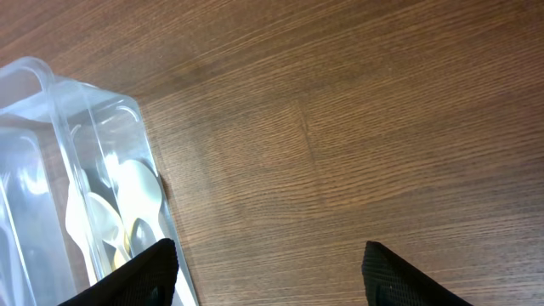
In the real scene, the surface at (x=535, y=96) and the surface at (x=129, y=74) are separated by fourteen inches, point to point.
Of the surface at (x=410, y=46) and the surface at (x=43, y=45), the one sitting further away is the surface at (x=43, y=45).
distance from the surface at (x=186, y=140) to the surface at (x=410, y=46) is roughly eight inches
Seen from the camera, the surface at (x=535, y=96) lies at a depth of eight inches.
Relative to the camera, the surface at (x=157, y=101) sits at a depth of eleven inches.
